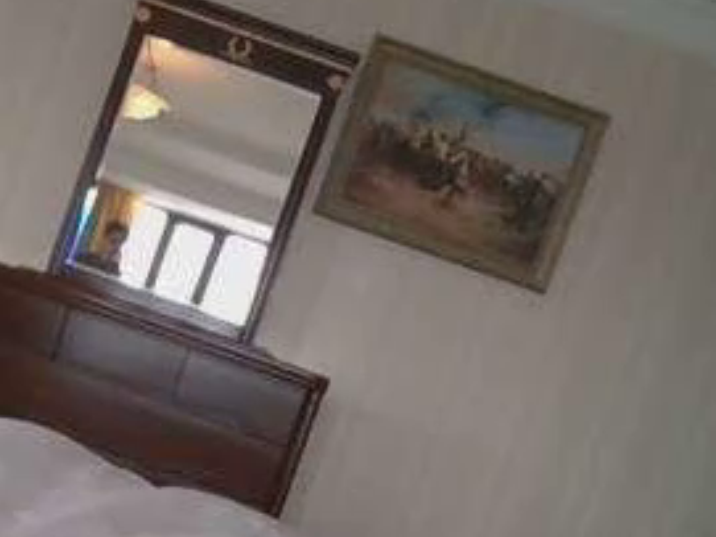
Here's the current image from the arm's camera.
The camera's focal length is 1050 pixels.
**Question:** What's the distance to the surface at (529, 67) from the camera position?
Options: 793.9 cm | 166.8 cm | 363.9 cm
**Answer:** 363.9 cm

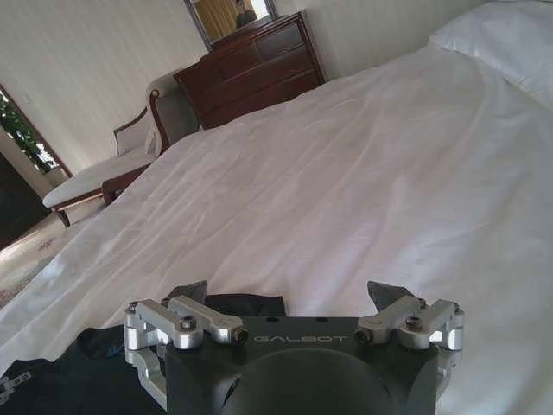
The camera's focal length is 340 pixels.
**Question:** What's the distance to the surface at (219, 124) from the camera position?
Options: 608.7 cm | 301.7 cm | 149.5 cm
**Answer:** 301.7 cm

